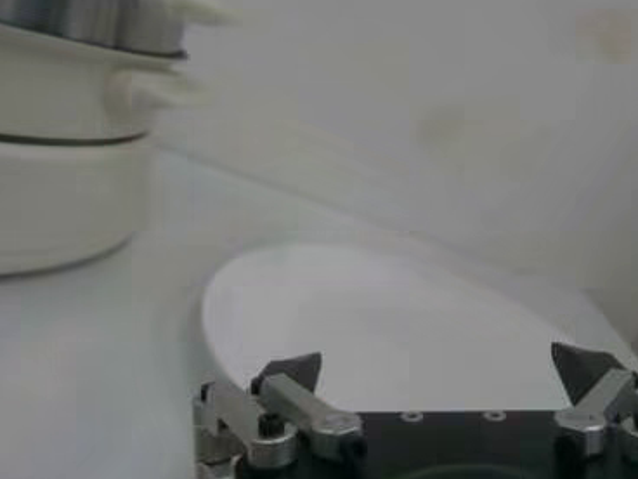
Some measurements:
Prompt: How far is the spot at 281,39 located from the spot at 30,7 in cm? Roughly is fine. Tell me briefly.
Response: Roughly 41 cm in a straight line.

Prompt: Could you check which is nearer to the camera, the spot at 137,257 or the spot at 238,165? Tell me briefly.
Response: The spot at 137,257 is in front.

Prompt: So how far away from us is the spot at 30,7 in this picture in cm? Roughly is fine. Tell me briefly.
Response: It's about 31 cm away.

